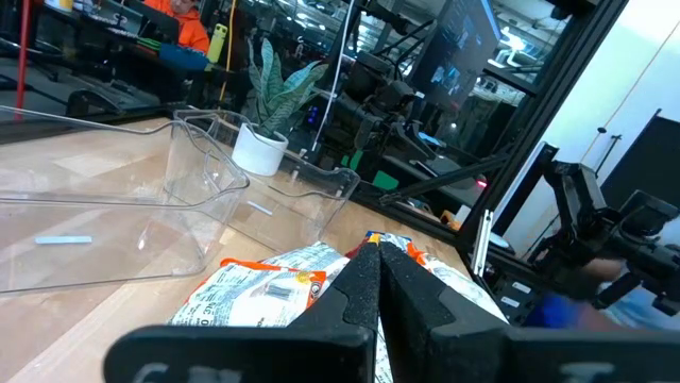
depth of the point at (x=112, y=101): 58.9 cm
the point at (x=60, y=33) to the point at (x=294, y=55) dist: 190.3 cm
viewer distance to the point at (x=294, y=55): 328.7 cm
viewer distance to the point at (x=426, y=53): 98.1 cm
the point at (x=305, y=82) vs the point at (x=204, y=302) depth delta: 38.6 cm
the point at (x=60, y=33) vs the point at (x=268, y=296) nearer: The point at (x=268, y=296)
